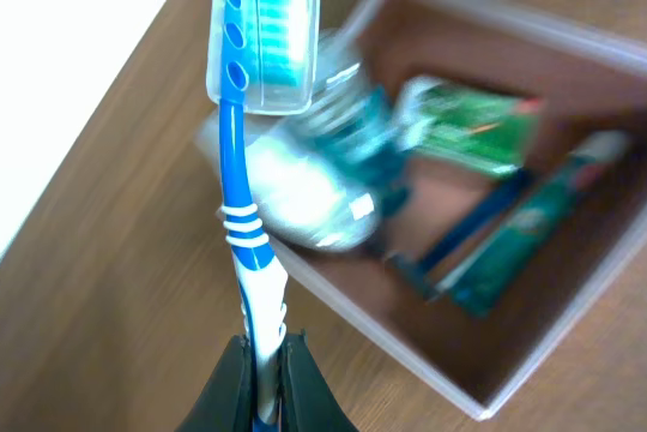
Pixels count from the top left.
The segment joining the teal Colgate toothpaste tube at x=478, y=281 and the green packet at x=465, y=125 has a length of 0.11 metres.
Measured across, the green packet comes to 0.05 metres.
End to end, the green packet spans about 0.09 metres.
